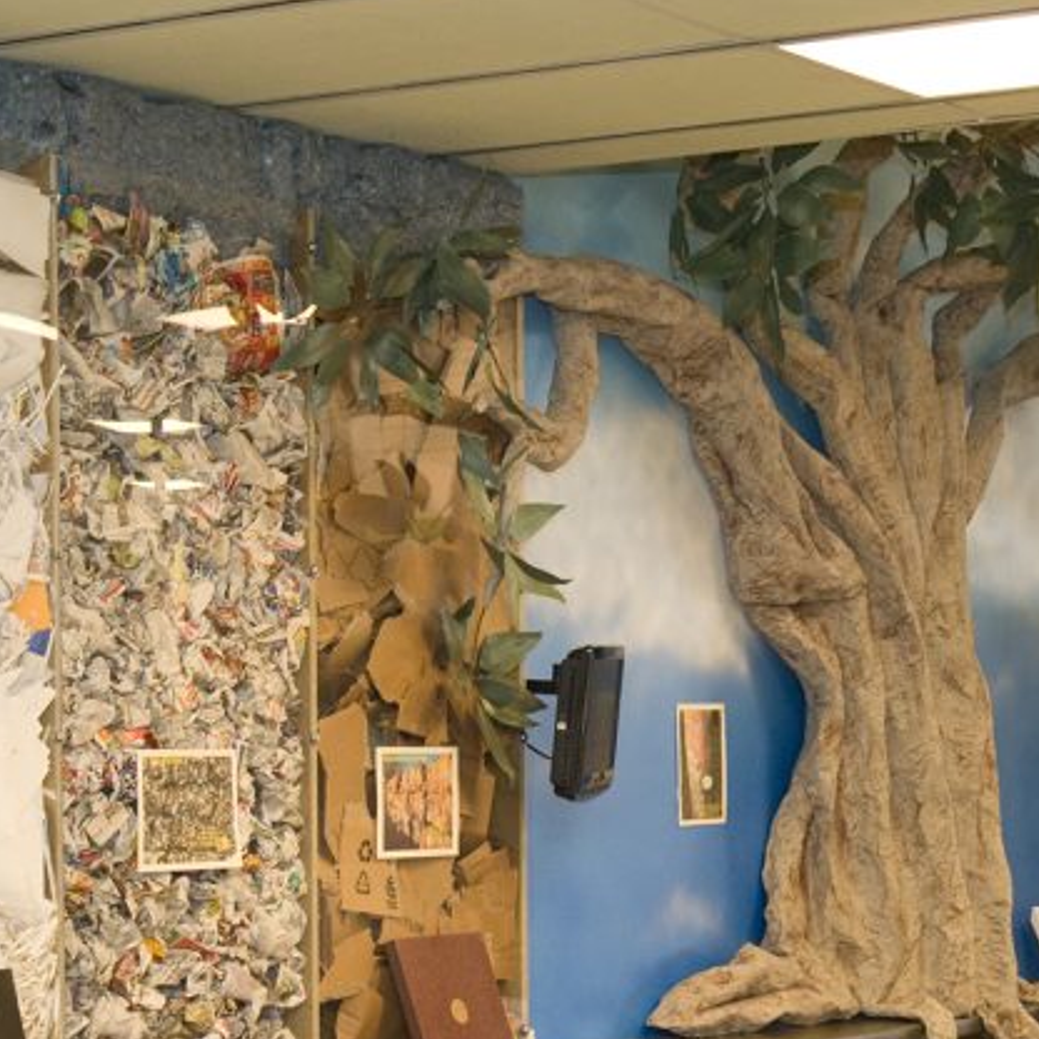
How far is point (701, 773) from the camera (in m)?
6.777
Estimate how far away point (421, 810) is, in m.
5.914
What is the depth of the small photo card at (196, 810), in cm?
536.7
